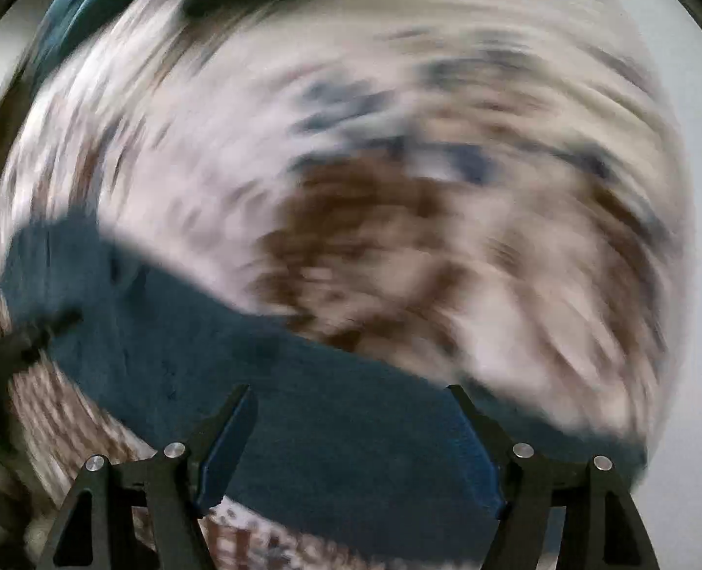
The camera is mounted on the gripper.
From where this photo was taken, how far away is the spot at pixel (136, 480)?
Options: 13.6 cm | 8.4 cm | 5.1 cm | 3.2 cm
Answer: 5.1 cm
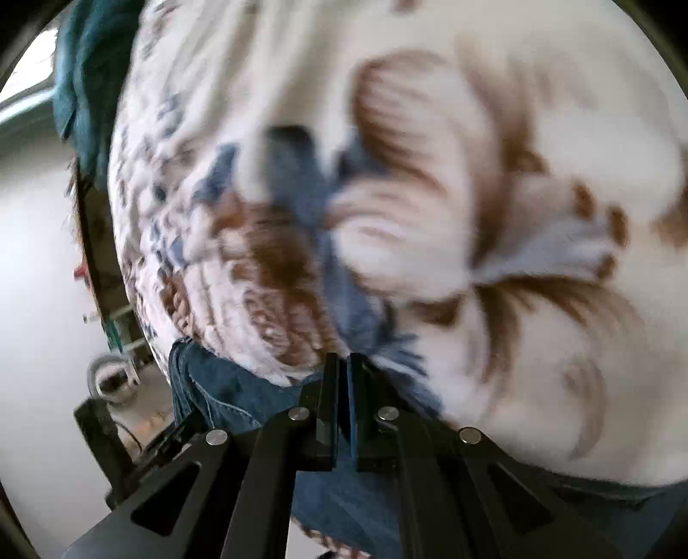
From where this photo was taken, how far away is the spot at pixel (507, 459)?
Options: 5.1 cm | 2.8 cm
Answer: 5.1 cm
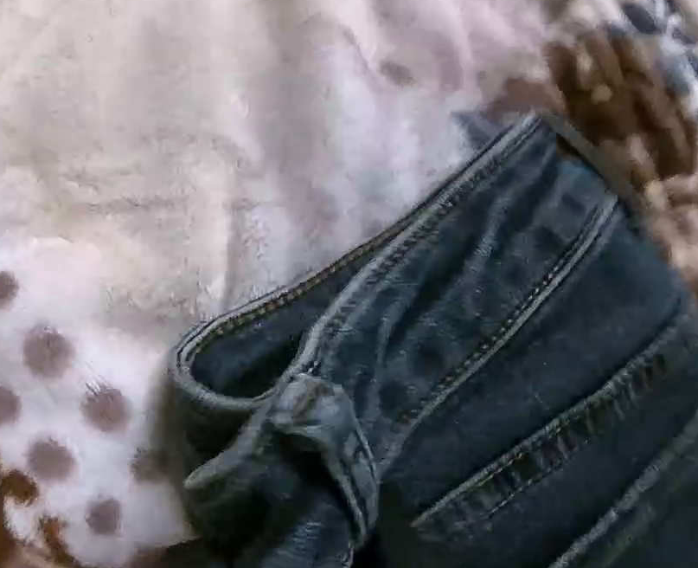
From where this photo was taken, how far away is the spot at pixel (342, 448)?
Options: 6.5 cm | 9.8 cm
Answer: 9.8 cm
